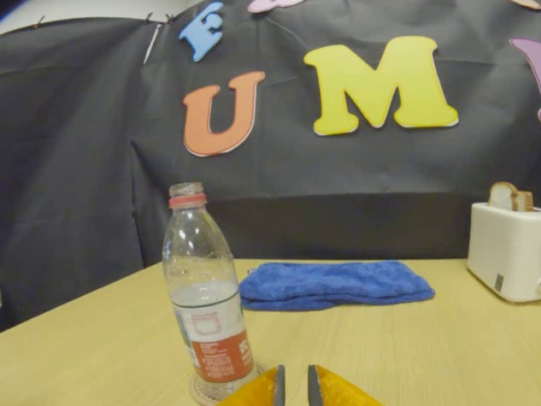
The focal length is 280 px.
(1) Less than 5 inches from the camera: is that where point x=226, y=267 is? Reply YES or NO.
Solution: NO
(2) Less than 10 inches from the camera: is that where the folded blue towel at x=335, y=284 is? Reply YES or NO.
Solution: NO
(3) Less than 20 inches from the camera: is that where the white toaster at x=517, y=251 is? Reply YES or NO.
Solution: YES
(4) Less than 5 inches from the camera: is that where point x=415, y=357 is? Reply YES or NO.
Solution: NO
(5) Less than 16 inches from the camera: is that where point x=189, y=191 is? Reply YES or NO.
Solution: YES
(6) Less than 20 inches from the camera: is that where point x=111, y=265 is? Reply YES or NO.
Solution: NO
